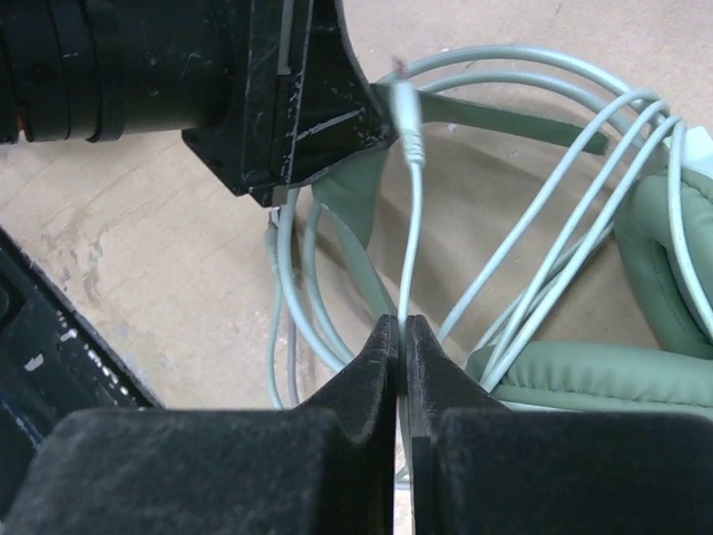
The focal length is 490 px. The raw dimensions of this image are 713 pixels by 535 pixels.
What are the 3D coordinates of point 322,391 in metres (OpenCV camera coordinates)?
(-0.006, 0.022, 0.088)

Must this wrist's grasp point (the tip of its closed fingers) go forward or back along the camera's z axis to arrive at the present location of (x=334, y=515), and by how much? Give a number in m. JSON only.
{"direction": "back", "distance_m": 0.109}

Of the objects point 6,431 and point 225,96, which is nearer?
point 225,96

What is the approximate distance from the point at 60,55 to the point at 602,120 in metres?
0.18

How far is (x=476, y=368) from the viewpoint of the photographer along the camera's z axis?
170 mm

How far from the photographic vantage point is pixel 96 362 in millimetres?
311

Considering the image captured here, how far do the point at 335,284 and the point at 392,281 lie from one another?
0.03m

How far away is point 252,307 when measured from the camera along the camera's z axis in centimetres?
28.8

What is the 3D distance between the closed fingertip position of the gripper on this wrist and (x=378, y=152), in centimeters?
9.4

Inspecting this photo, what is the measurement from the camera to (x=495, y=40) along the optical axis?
26.3cm

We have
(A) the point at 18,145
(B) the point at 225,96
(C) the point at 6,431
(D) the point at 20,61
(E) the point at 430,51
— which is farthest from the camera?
(A) the point at 18,145

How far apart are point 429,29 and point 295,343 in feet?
0.64

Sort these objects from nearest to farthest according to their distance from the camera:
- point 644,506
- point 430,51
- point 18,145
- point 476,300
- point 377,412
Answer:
point 644,506 → point 377,412 → point 476,300 → point 430,51 → point 18,145

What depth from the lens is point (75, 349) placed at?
1.039ft

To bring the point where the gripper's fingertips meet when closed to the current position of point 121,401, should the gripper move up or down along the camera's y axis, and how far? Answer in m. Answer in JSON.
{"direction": "down", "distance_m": 0.063}

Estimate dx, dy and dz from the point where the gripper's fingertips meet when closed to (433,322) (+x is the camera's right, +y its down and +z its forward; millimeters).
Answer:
(27, 12, 107)

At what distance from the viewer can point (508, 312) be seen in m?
0.23

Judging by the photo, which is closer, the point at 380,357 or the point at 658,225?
the point at 380,357

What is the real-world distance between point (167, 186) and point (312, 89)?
17.1 centimetres

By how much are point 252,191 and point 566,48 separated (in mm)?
190

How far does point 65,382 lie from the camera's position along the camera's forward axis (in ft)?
1.03

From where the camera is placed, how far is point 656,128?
0.17 m

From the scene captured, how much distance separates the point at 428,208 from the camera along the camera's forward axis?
0.865ft

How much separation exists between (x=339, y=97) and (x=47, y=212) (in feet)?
0.83

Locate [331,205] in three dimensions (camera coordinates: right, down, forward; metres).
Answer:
(-0.010, -0.027, 0.215)

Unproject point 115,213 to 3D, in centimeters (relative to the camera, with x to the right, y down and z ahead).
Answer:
(-15.2, -3.4, 32.4)

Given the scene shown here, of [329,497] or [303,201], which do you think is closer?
[329,497]
